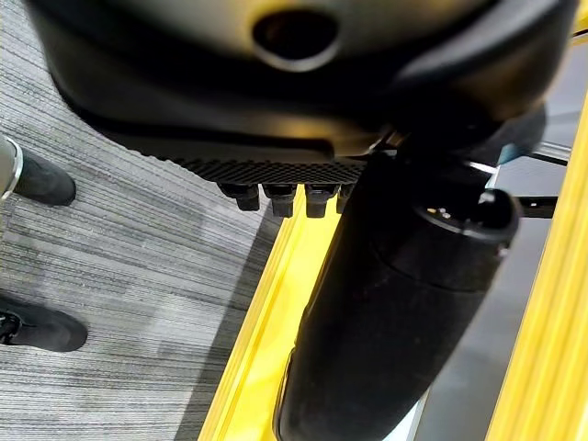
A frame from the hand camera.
Q: Give me the direct distance from the point at (395,369) to the point at (133,216). Measure in m. Reply in plain English.
A: As the crow flies, the point at (395,369) to the point at (133,216) is 0.571 metres.
Q: If I'm looking through this camera, how far away is the point at (308,415) in m? Reply in plain English.
A: The z-distance from the camera to the point at (308,415) is 0.105 metres.
Q: Is the distance from the camera to the point at (62,427) smaller than the distance from the camera to the point at (395,369)? Write 1 for yes and 0 for no.
A: 0
Q: Which would the camera see as farther away: the point at (41,391) or the point at (548,328)? Reply in plain English.
A: Of the point at (41,391) and the point at (548,328), the more distant from the viewpoint is the point at (41,391).
Q: The point at (133,216) is how far from the camera in m? Reply in plain English.
A: The image puts the point at (133,216) at a depth of 0.528 metres.
Q: Estimate the camera's range to the point at (530,139). Measure in m. Reply in plain English.
A: The image puts the point at (530,139) at a depth of 0.063 metres.
